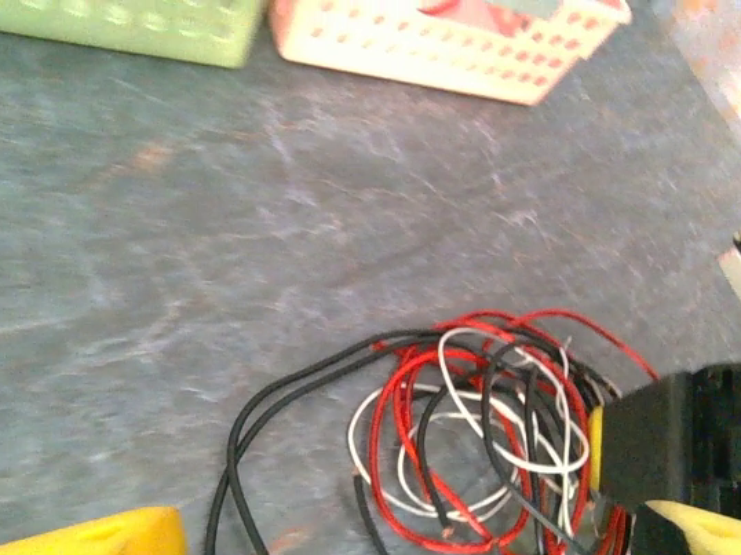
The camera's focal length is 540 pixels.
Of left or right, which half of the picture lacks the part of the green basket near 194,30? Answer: right
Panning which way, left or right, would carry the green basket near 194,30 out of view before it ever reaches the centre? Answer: right
